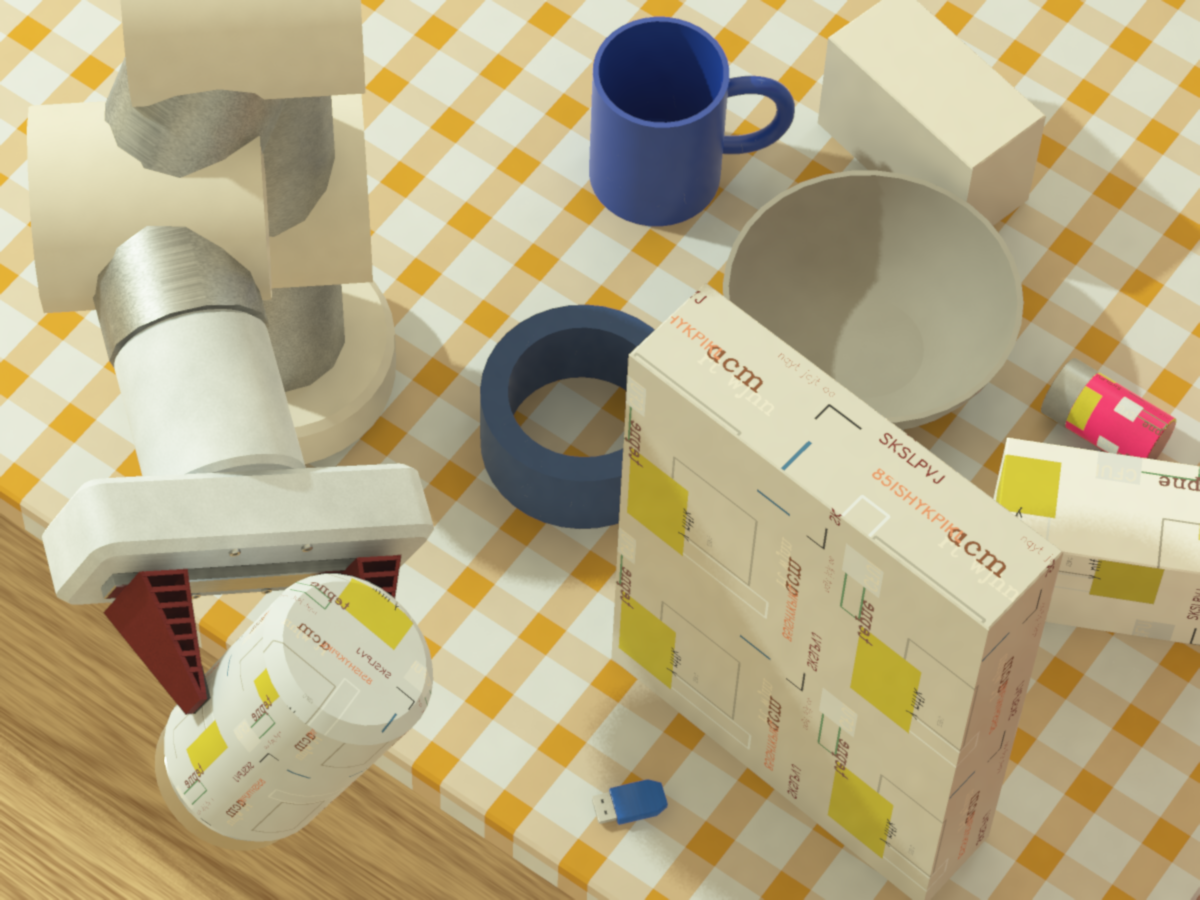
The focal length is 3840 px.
### How far does the camera sit from the bowl at (882, 289)?
Close to 2.01 meters.

### How far into the scene is the battery at (1107, 413), counting from the camera?
The battery at (1107, 413) sits about 1.94 meters away.

### Give me the depth of the spot at (296, 342).
That's 1.90 meters.

### depth of the plug at (630, 802)
It's about 1.85 meters away.

